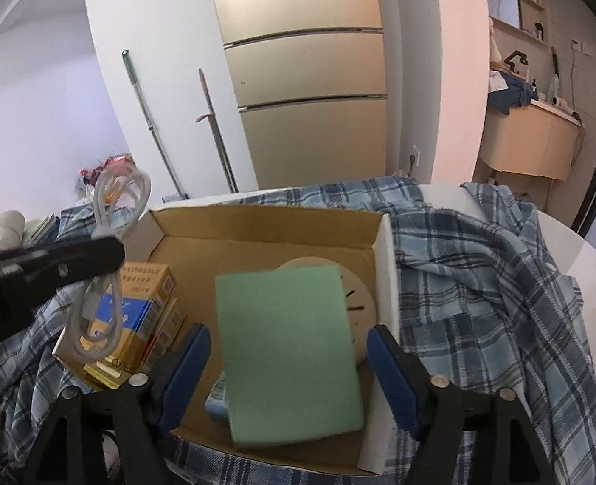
Query: The surface at [289, 383] — depth?
Result: approximately 11.1 centimetres
Query: Give me the direct distance from the surface at [218, 102] to the surface at [378, 458].
Result: approximately 152.0 centimetres
Query: Find the real distance, not the image one, between the surface at [392, 470] and the surface at [212, 85].
Result: approximately 153.4 centimetres
Query: I need the actual distance from the surface at [186, 117] to the surface at [210, 71], not the on-screen one.
Result: approximately 31.2 centimetres
Query: Of the surface at [212, 85] and the surface at [378, 458], is the latter farther from the camera? True or false?
Result: false
Query: Relative to the camera, is the surface at [392, 470] nearer than the surface at [210, 71]? True or false?
Result: true
Query: distance camera the surface at [186, 117]
Result: approximately 128.6 centimetres
